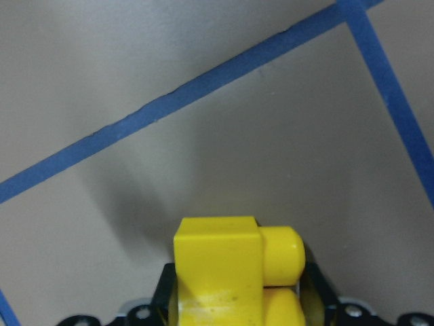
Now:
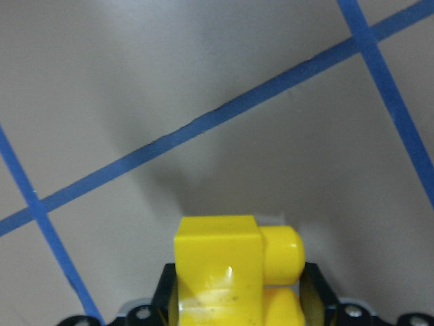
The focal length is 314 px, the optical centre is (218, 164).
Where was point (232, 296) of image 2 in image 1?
moved
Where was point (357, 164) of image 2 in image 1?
[343, 158]
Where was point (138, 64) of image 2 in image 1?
[74, 37]
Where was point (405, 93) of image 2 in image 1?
[399, 71]
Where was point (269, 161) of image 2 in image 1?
[237, 157]
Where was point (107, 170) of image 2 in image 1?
[38, 170]
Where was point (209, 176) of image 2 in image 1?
[165, 176]
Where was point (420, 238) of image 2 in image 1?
[419, 247]
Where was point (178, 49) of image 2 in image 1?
[124, 19]
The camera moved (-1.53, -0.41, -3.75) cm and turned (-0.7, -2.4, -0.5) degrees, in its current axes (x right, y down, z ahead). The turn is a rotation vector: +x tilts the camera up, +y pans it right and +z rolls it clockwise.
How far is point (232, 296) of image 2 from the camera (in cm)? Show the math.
In image 1: it moved, so can't triangulate
Depth by eye ≈ 13.8 cm
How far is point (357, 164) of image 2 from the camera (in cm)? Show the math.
In image 1: (343, 158)
Lens distortion: small
Corrected for the turn = (343, 158) rotated by (0.7, 2.4, 0.5) degrees = (359, 155)
Disparity in y = 155 - 164 = -9 px, too small to triangulate
Depth by eye ≈ 19.3 cm
